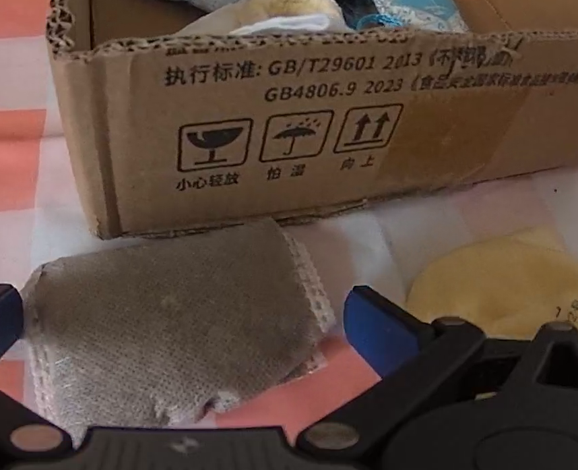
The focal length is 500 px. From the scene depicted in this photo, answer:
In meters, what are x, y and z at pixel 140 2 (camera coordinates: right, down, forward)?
(-0.068, -0.111, 0.214)

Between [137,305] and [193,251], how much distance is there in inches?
1.00

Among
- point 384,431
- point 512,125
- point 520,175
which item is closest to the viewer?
point 384,431

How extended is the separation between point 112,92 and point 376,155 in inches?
3.52

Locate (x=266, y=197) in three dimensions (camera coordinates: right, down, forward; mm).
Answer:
(-7, -12, 164)

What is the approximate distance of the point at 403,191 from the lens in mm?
189

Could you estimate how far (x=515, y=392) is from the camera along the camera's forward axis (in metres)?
0.07

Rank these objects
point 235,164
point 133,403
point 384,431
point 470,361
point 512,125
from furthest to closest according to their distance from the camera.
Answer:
point 512,125 > point 235,164 > point 133,403 > point 470,361 > point 384,431

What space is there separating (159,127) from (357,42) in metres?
0.06

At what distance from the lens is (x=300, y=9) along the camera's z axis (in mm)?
203

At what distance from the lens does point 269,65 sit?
0.383ft

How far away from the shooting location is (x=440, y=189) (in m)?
0.21

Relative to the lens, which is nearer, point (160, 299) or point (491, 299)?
point (160, 299)

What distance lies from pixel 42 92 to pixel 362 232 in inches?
5.82

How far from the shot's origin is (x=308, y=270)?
0.16 meters

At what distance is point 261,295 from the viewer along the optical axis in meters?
0.15

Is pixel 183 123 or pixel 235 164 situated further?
pixel 235 164

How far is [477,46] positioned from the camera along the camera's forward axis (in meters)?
0.14

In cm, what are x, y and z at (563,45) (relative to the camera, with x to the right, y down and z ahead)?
(9.9, -6.0, 14.7)

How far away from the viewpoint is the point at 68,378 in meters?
0.12

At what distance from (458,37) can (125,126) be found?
9.7 cm

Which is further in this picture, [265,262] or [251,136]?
[265,262]

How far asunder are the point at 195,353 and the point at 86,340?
3.1 centimetres
